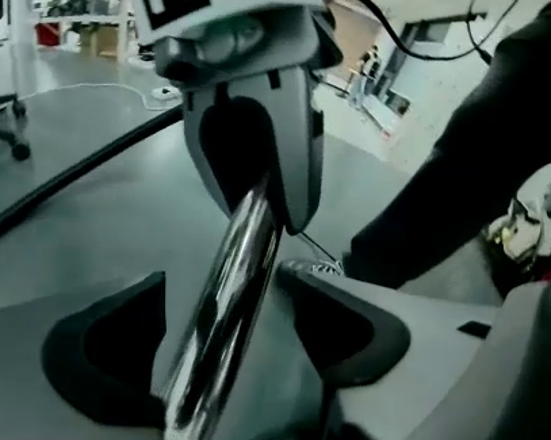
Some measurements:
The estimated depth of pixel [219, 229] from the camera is 0.513 metres.
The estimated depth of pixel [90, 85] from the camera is 0.667 metres.
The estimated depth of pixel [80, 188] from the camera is 0.388 metres.
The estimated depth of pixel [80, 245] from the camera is 0.325 metres.
